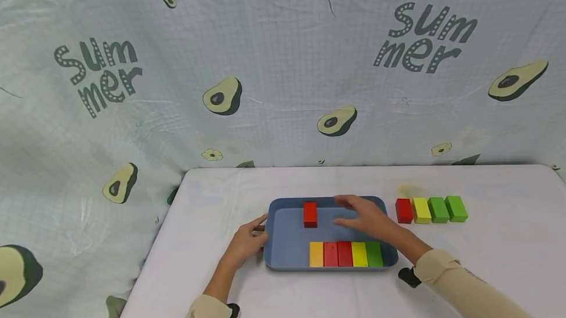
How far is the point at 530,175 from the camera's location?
709 millimetres

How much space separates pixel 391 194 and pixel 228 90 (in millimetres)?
477

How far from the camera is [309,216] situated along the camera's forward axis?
637mm

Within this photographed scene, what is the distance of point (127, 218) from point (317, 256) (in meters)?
0.399

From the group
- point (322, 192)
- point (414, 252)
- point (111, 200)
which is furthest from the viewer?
point (322, 192)

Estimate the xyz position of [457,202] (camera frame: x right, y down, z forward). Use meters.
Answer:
(0.402, 0.111, 0.627)

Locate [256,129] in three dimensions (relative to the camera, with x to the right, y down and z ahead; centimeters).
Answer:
(-6.5, -8.0, 68.7)

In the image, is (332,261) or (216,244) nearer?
(332,261)

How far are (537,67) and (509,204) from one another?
1.104ft

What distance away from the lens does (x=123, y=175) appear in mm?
568

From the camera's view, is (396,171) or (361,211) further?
(396,171)

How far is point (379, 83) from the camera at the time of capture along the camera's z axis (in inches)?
22.86

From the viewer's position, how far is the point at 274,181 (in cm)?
76.6

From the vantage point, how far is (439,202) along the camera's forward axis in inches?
24.88

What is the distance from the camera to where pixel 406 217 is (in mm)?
631

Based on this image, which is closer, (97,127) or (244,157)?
(97,127)

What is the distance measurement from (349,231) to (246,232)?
0.228 m

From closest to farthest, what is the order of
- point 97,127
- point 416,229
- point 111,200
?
point 97,127 < point 111,200 < point 416,229

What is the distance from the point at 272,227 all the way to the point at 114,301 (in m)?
0.342

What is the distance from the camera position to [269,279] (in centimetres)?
56.2

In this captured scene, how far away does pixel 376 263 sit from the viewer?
0.557 meters

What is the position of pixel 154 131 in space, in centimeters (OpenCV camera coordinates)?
(-29.8, -7.1, 65.5)

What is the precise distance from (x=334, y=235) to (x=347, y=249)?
0.043 meters
